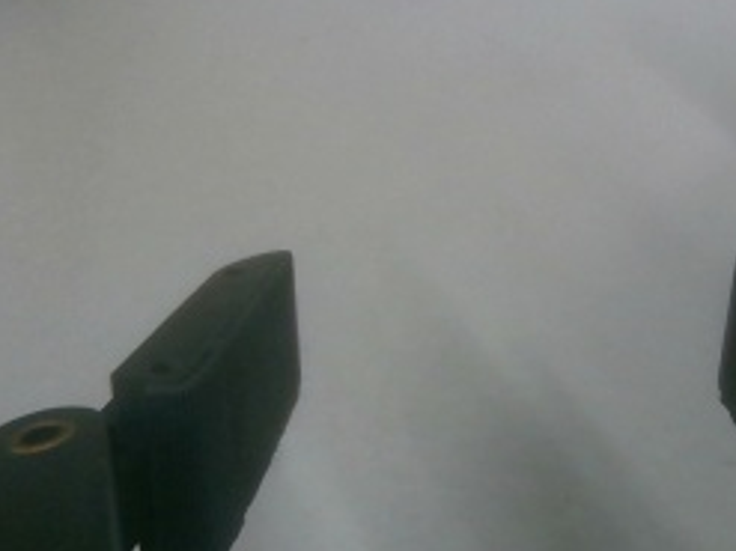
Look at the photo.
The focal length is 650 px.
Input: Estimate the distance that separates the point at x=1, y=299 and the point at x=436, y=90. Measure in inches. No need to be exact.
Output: 5 inches or so.
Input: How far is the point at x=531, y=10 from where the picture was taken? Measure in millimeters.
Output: Somewhere near 207 millimeters.
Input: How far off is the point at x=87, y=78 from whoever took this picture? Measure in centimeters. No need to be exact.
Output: Depth: 21 centimeters.
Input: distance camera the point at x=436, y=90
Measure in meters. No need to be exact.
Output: Estimated at 0.19 meters.
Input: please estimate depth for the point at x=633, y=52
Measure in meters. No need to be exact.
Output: 0.19 meters.
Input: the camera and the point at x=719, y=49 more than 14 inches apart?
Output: no
